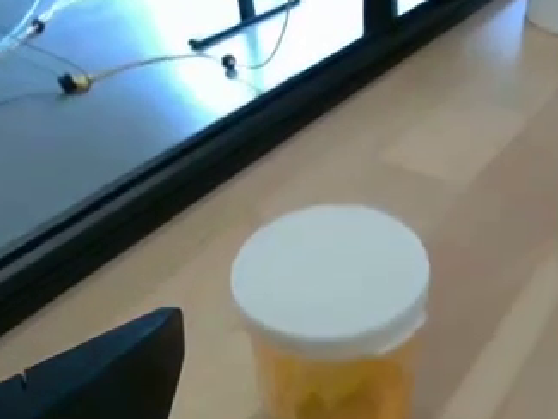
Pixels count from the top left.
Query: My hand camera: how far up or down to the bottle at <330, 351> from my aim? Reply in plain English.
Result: Looks like 5mm down.
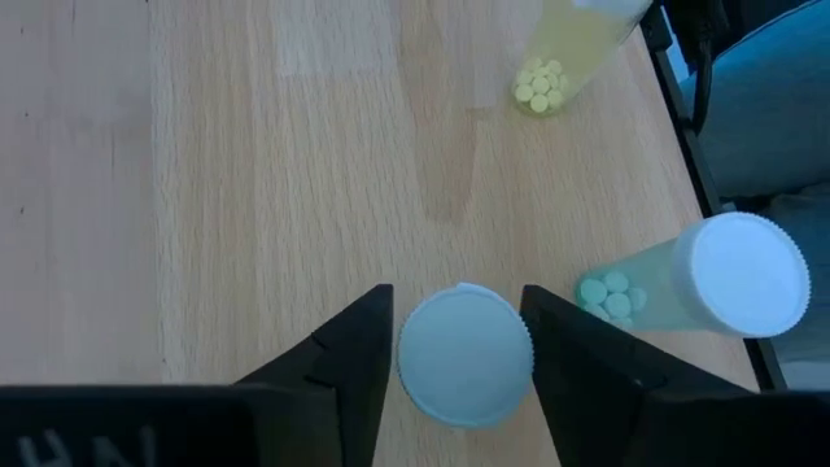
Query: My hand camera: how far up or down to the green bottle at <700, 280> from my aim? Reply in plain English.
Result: Looks like 17mm up.
